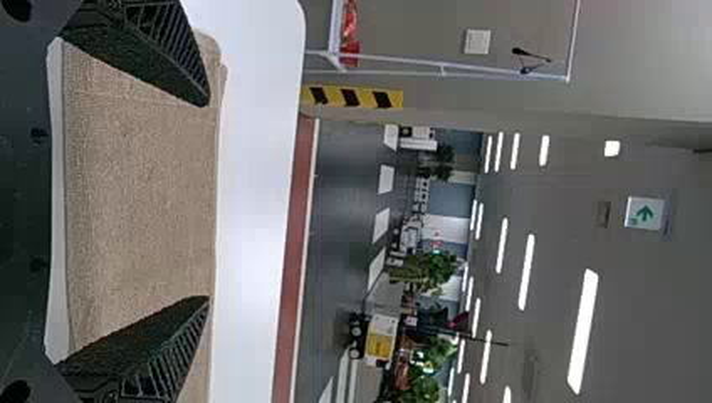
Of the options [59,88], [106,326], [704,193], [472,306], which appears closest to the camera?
[59,88]

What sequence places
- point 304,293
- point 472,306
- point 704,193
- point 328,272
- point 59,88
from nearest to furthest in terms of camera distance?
1. point 59,88
2. point 704,193
3. point 304,293
4. point 328,272
5. point 472,306

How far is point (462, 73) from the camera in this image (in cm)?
189.0

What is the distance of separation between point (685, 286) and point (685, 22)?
5.385 feet

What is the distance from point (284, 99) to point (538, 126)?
2097 millimetres

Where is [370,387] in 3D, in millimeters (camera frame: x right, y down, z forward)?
(304, 4051, 7832)

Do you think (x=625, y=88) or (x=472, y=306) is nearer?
(x=625, y=88)

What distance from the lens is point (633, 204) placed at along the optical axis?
2588mm

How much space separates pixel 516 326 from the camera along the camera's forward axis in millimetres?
6295

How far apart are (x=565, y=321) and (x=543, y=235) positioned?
1572 mm

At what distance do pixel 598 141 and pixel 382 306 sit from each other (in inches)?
165.56

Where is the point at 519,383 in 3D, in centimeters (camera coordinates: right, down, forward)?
(254.4, 286.2, 561.2)

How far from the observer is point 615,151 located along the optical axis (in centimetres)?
345.1

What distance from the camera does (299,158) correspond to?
2885 mm

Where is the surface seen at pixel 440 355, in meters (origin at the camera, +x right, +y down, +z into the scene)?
(2.795, 5.133, 11.974)

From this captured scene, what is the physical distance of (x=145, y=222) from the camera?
298 millimetres

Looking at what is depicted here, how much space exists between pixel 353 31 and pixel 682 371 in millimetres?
2883

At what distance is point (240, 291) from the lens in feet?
1.62

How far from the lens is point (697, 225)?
229.5cm

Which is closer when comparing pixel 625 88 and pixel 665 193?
pixel 625 88

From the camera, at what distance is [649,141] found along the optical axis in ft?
7.47

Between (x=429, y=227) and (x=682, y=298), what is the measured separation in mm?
9517

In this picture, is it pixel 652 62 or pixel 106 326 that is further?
pixel 652 62
